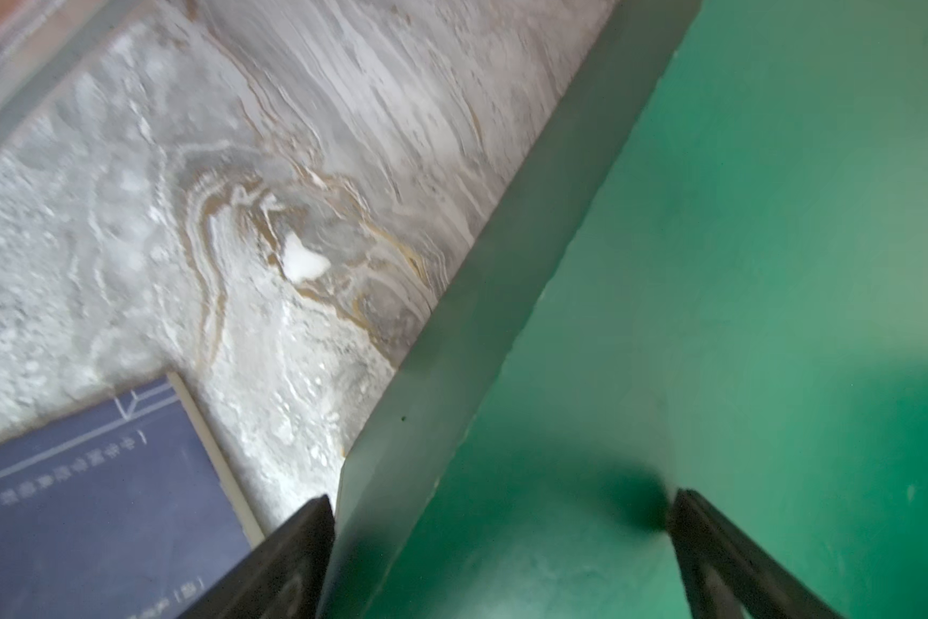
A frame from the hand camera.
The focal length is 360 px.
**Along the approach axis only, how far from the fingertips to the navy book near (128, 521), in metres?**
0.028 m.

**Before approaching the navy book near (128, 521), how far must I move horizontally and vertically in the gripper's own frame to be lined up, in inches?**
5.8 in to the left, 1.8 in down.

